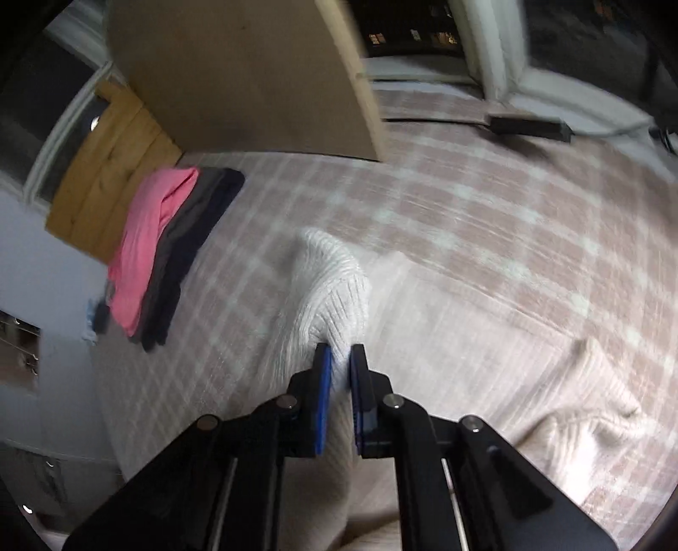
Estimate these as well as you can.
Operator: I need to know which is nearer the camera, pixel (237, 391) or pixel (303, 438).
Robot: Pixel (303, 438)
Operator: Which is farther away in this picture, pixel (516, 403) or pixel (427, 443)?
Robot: Pixel (516, 403)
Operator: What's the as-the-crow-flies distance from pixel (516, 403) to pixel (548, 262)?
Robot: Roughly 9.6 centimetres
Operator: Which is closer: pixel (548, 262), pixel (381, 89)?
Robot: Pixel (548, 262)
